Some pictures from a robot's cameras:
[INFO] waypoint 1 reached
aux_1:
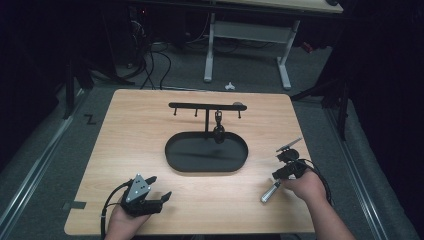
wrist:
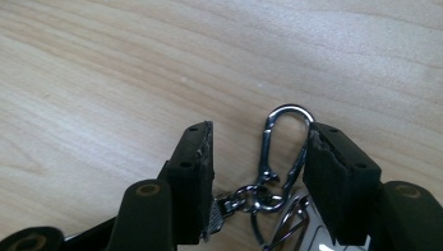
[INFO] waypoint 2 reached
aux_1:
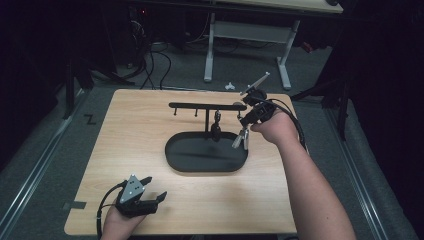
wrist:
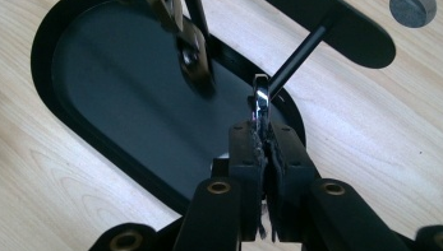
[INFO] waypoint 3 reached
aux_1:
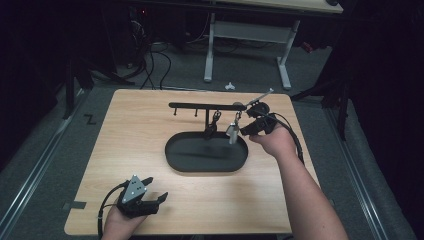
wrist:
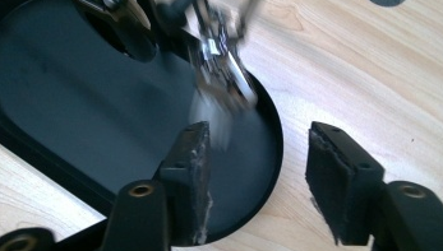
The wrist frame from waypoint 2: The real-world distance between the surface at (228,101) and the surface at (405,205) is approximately 20.5 centimeters.
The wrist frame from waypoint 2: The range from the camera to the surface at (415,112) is 27.4 centimeters.
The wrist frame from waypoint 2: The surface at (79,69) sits 31.1 centimeters from the camera.
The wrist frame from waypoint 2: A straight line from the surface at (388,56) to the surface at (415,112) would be 23.2 centimeters long.
